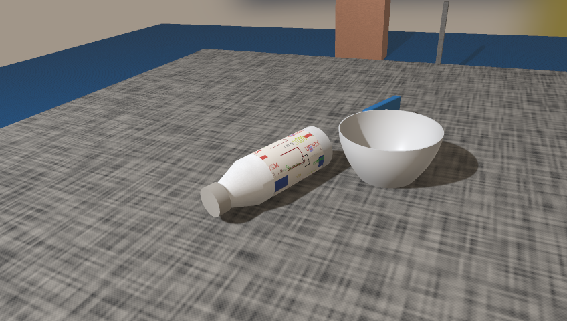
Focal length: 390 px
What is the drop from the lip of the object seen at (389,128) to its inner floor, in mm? 48 mm.
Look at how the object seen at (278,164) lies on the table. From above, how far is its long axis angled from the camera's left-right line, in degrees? 45 deg.
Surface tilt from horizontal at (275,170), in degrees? 58 deg.
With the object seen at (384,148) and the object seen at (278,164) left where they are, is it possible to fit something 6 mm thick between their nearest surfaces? Yes.
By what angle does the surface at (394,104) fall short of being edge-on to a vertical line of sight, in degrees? 0 deg.
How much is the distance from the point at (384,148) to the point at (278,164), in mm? 149 mm.
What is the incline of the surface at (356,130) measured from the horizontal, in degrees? 73 deg.
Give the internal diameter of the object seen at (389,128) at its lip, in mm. 104 mm.
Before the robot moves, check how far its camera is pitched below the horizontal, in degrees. 29 deg.
